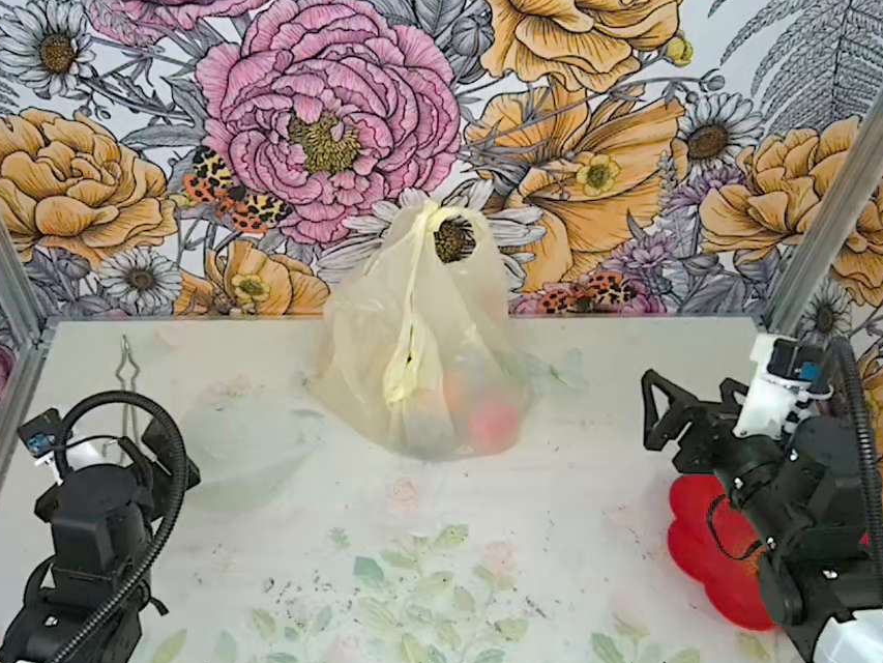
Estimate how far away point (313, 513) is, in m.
1.02
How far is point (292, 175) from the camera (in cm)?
108.2
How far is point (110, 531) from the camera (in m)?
0.59
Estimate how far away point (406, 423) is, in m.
1.01
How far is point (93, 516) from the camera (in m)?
0.57
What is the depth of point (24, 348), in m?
1.26
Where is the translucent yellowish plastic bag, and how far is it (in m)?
(421, 351), 0.931 m
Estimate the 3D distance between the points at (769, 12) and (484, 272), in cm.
44.6
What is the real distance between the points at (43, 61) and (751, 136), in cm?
90.6
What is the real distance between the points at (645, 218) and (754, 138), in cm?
17.0
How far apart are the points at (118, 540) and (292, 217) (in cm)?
64.5
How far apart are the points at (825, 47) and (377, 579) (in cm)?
84.1
